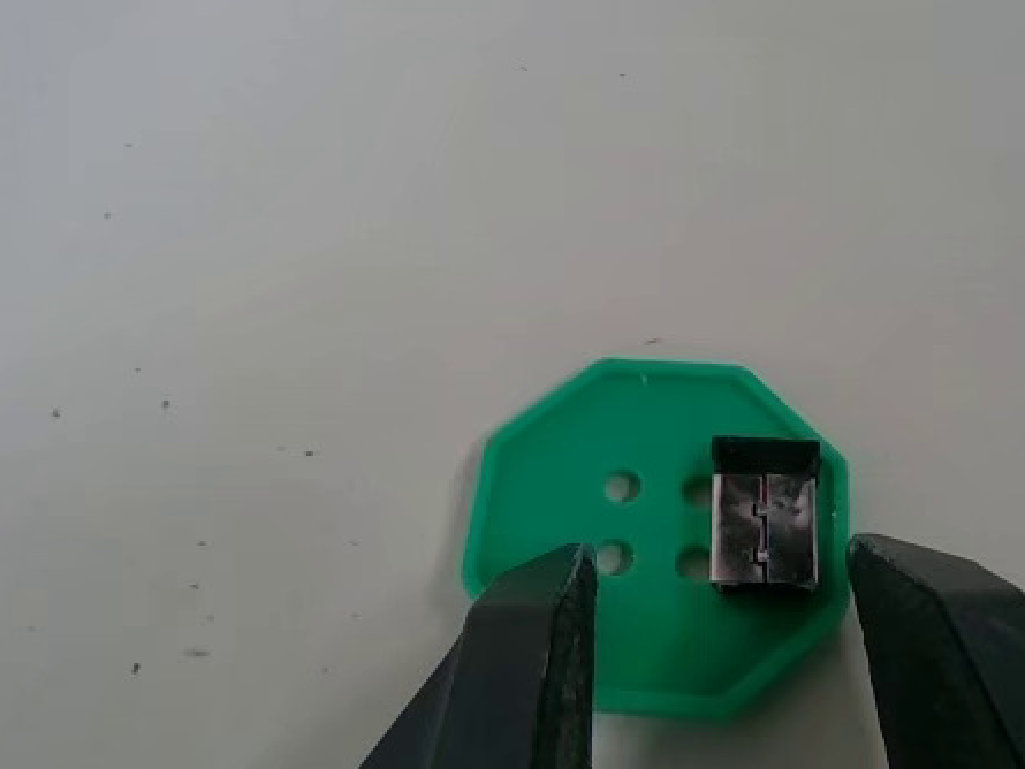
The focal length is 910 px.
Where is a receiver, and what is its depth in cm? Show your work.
Pixel: (763, 516)
Opposite edges: (763, 584), (767, 437)
Apparent size = √((767 - 763)² + (584 - 437)²) = 147 px
True size ≈ 1.8 cm
Distance = focal length × true size / apparent size = 910 × 1.8 / 147 = 11.1 cm
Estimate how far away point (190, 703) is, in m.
0.112
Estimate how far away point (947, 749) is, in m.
0.073
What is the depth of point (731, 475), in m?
0.112
